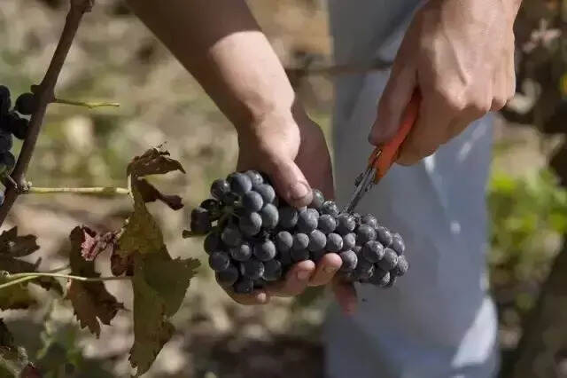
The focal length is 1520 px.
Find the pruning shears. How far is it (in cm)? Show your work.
Location: (384, 153)
Endpoints: (347, 211), (421, 97)
Span in the image = sqrt((421 - 347)^2 + (211 - 97)^2) = 136 px
Physical span: about 9.9 cm
Distance from the camera = focal length * physical span / span in the image = 1520 * 9.9 / 136 = 110.6 cm
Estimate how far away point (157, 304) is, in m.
0.995
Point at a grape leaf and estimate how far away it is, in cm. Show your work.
Location: (89, 292)
Endpoints: (73, 229), (99, 335)
Span in the image = sqrt((99 - 73)^2 + (335 - 229)^2) = 109 px
Physical span: about 7.6 cm
Distance from the camera = focal length * physical span / span in the image = 1520 * 7.6 / 109 = 106.0 cm
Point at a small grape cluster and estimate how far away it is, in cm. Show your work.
Location: (288, 236)
Endpoints: (190, 220), (405, 257)
Span in the image = sqrt((405 - 190)^2 + (257 - 220)^2) = 218 px
Physical span: about 14.9 cm
Distance from the camera = focal length * physical span / span in the image = 1520 * 14.9 / 218 = 103.9 cm
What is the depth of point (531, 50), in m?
1.467
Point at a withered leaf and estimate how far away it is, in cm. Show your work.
Location: (156, 303)
Endpoints: (138, 374), (168, 255)
Span in the image = sqrt((168 - 138)^2 + (374 - 255)^2) = 123 px
Physical span: about 8.2 cm
Distance from the camera = focal length * physical span / span in the image = 1520 * 8.2 / 123 = 101.3 cm
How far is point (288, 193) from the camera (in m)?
1.041
